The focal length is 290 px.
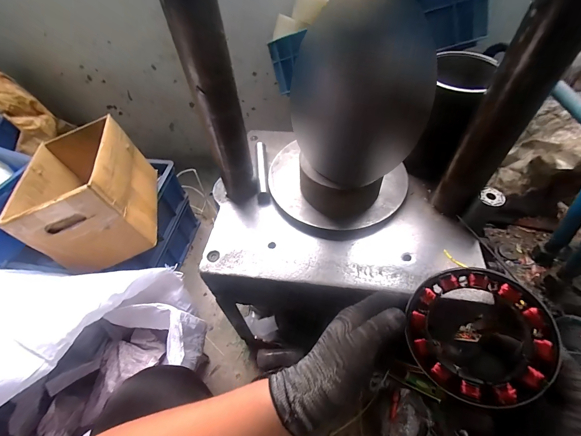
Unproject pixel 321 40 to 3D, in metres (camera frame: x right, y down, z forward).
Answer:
(0.037, -0.211, 0.341)

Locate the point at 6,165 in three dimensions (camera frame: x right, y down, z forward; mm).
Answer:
(-799, -148, 806)

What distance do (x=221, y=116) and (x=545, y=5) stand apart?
0.390 meters

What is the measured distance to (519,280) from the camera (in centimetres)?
52.6

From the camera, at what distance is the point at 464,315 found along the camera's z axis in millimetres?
521

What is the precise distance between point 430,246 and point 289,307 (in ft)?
1.289

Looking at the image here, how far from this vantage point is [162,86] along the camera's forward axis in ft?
3.497

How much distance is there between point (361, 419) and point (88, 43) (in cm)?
138.7

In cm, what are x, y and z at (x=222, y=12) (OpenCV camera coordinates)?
(-19.0, -57.7, 80.7)

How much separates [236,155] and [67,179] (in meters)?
0.512

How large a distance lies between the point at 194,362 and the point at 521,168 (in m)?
0.762

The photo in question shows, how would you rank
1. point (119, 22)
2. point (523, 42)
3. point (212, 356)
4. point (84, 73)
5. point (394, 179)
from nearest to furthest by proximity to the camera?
point (523, 42), point (394, 179), point (212, 356), point (119, 22), point (84, 73)

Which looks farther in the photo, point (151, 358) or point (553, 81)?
point (151, 358)

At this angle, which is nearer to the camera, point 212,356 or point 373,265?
point 373,265

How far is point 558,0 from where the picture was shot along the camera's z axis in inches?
10.93

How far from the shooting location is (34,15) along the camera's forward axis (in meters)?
0.899

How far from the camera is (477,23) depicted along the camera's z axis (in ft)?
1.727

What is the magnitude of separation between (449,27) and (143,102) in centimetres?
106.1

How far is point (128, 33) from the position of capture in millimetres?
932

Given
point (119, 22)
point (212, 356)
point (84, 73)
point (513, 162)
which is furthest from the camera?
point (84, 73)

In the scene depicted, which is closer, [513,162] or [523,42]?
[523,42]

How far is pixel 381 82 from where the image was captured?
14.84 inches

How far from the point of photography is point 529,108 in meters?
0.352
